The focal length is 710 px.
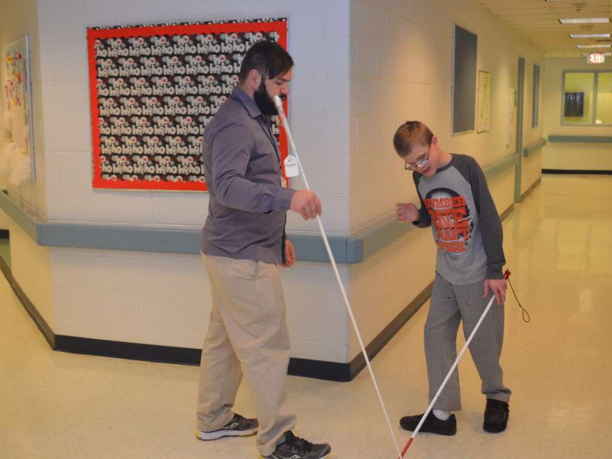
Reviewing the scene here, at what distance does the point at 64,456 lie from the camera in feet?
9.83

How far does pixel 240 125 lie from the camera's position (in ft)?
8.76

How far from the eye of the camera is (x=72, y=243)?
411 centimetres

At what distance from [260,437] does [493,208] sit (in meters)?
1.36

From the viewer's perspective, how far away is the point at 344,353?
12.6 feet

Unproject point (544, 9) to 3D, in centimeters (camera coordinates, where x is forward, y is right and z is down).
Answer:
(809, 272, -250)

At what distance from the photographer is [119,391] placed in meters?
3.71

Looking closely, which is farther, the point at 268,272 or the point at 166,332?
the point at 166,332

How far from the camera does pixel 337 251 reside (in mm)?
3683

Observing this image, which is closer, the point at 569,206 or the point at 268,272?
the point at 268,272

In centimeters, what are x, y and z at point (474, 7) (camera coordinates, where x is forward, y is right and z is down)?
(717, 170, -224)

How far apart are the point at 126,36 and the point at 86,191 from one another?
0.91 metres

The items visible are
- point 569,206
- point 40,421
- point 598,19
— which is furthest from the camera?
point 569,206

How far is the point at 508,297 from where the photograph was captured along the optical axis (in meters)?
5.58

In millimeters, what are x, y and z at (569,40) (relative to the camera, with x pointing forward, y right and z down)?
(11683, 4333, -3109)

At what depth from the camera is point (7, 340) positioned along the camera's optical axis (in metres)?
4.58

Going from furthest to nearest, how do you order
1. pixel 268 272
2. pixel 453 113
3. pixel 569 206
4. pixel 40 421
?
pixel 569 206, pixel 453 113, pixel 40 421, pixel 268 272

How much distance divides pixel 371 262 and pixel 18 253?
2.80 metres

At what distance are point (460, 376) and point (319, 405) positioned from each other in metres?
0.87

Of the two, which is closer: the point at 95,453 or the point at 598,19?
the point at 95,453

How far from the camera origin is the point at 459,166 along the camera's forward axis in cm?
304

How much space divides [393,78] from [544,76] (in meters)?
12.2

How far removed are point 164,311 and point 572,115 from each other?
580 inches
